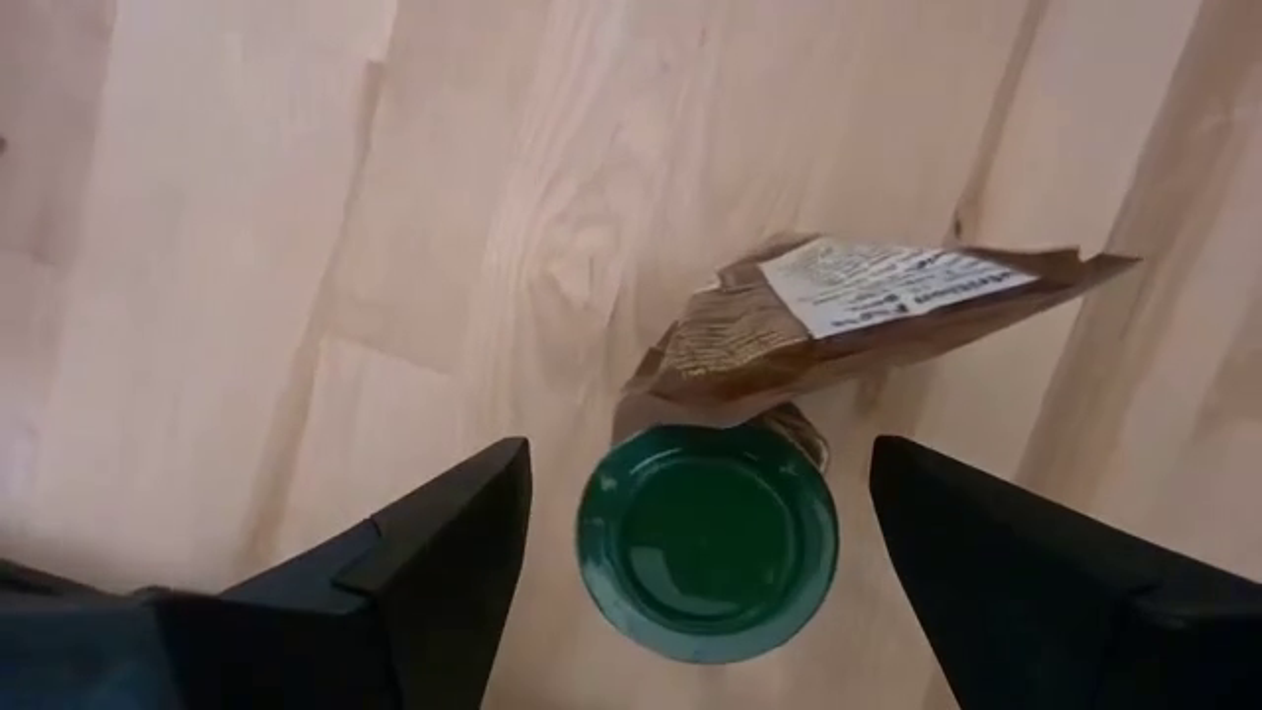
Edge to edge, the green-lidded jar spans 42 millimeters.
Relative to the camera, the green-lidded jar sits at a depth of 100 millimeters.
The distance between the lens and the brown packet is 105 millimeters.
